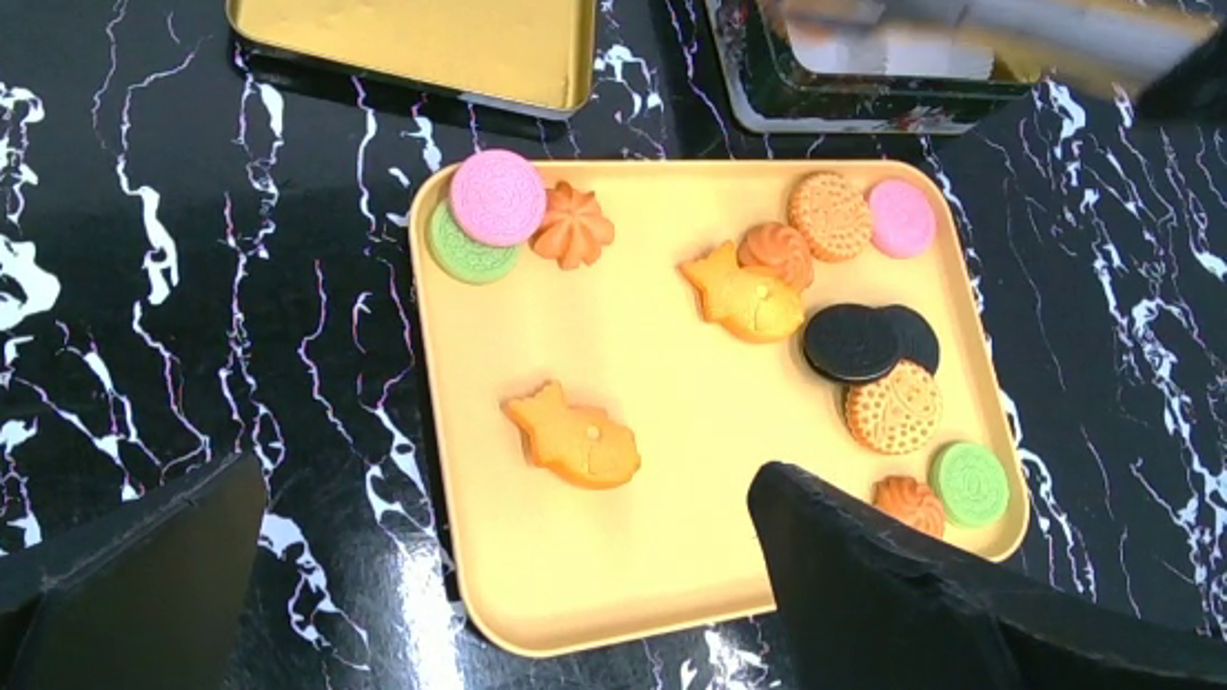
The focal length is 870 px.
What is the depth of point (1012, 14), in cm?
29.1
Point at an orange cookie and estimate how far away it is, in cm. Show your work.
Pixel: (830, 211)
Edge pixels: (804, 178), (858, 254)
Apparent span = √((858 − 804)² + (254 − 178)²) = 93 px
True span ≈ 4.9 cm
Depth = focal length × true span / apparent span = 870 × 4.9 / 93 = 45.8 cm
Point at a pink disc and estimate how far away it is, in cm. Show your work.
Pixel: (500, 194)
Edge pixels: (498, 149), (498, 245)
Apparent span = 245 − 149 = 96 px
True span ≈ 4.4 cm
Depth = focal length × true span / apparent span = 870 × 4.4 / 96 = 39.9 cm
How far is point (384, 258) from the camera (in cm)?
38.9
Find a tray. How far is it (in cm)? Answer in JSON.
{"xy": [569, 566], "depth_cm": 37.6}
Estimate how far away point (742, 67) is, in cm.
44.9
